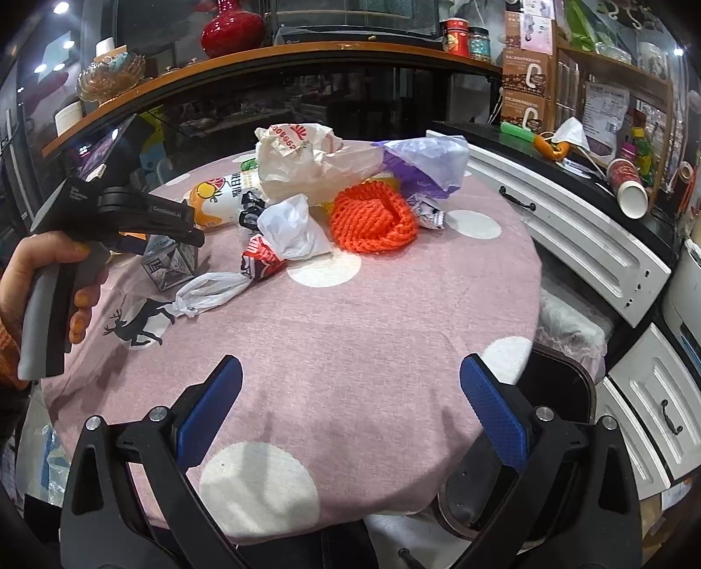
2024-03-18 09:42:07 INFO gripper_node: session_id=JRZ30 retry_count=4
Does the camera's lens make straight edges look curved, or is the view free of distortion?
Edges look curved, like a fisheye view

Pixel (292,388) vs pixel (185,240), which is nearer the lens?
Pixel (292,388)

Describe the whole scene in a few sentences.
Two dark gripper jaws with blue pads reach toward a table covered by a pink cloth with white spots and a dark deer design. Crumpled bags, wrappers and an orange knitted item are piled toward the far side, while a hand at the left holds a grey and black device. Around the table are a cluttered shelf, a dark counter with white drawers, and a dark bin.

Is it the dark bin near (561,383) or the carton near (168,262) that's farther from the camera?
The dark bin

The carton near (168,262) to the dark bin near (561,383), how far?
575 mm

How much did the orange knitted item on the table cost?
The photo can't tell us what the orange knitted item cost.

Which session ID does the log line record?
The log line records the session ID JRZ30.

